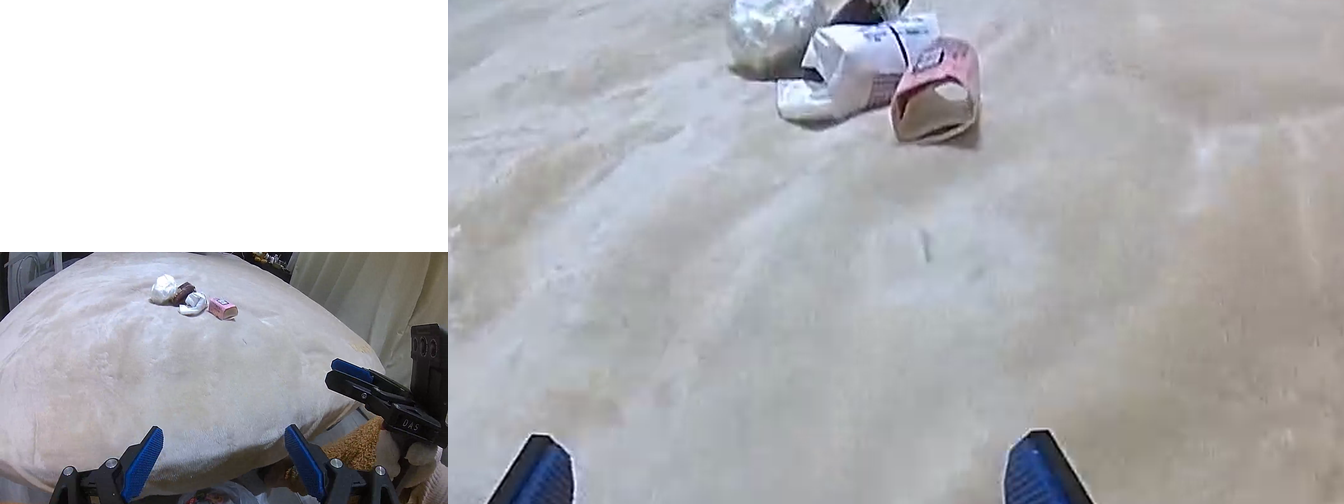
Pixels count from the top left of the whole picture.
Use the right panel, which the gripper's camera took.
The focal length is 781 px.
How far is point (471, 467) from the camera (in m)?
0.251
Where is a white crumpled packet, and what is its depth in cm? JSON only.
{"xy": [862, 60], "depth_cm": 33.1}
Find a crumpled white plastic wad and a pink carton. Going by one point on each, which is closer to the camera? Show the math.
Crumpled white plastic wad: pixel (776, 14), depth ≈ 38.8 cm
Pink carton: pixel (939, 96), depth ≈ 29.1 cm
Compare the depths: 29.1 < 38.8
Closer: pink carton
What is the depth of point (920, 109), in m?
0.295
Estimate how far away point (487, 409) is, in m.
0.267
